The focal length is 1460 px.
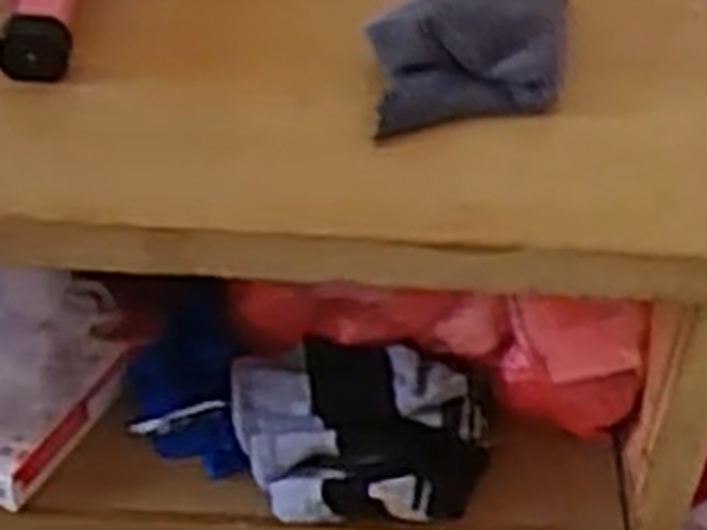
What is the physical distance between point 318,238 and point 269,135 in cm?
7.8

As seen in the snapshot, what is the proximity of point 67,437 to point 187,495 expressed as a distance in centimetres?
7.4

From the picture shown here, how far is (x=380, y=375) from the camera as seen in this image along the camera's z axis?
774 mm

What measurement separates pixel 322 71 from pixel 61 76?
118 millimetres

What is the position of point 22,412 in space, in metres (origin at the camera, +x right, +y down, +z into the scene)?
(-0.165, 0.073, 0.751)

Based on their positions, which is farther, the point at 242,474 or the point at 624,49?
the point at 242,474

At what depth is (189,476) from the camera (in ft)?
2.568

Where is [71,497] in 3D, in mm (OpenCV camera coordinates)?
(-144, 118, 768)

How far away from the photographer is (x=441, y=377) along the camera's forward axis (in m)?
0.766

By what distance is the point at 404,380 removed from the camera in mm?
762

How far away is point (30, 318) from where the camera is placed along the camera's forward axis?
741 mm

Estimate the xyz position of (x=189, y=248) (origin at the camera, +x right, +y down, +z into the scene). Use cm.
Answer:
(-6.6, -0.7, 59.6)

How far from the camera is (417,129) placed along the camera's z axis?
0.647 metres

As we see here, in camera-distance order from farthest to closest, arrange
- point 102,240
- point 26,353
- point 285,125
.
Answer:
1. point 26,353
2. point 285,125
3. point 102,240

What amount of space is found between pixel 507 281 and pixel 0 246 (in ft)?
0.677

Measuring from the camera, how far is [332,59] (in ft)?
2.238

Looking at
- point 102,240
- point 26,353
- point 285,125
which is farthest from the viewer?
point 26,353

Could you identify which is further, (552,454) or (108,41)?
(552,454)

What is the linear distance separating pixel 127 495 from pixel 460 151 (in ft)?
0.861

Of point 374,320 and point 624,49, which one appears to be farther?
point 374,320

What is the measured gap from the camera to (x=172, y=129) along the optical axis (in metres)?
0.652

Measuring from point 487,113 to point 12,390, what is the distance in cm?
27.8

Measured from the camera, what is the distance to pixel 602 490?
0.773 m
